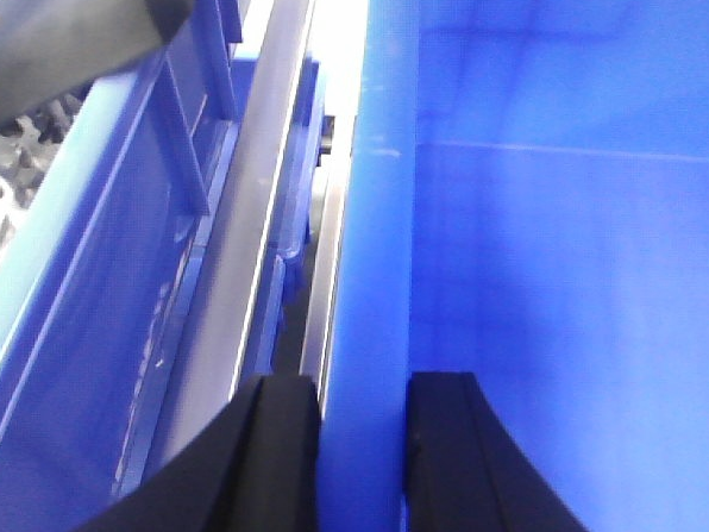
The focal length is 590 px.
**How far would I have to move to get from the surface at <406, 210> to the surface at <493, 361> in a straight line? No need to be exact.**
6 in

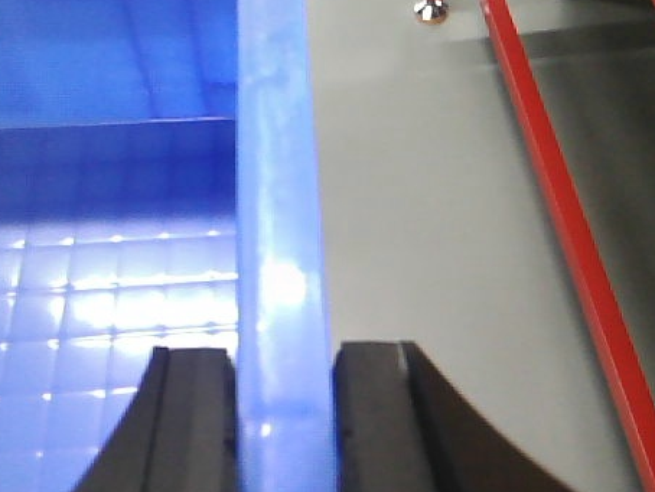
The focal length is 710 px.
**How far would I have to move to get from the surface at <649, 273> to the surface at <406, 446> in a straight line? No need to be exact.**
52 in

